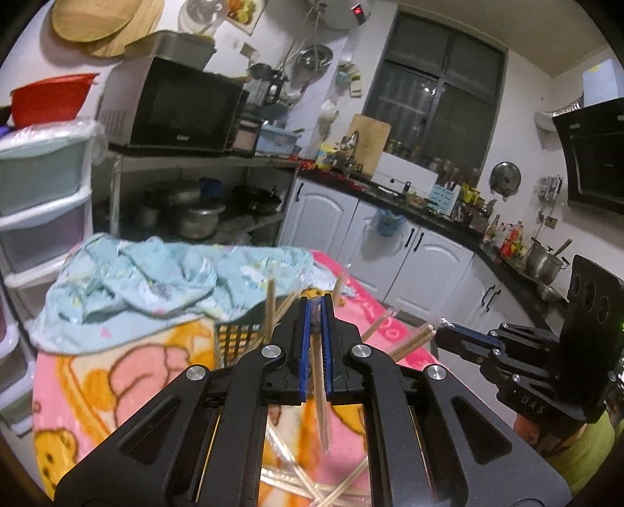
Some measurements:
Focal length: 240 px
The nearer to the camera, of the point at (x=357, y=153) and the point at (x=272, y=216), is the point at (x=272, y=216).
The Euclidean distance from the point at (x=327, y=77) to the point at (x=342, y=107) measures 0.34 m.
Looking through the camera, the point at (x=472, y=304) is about 1.07 m away.
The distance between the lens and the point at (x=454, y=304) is 1.31 m.
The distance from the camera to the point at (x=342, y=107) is 1.78 m.
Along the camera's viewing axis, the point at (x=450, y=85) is 1.51 m out.
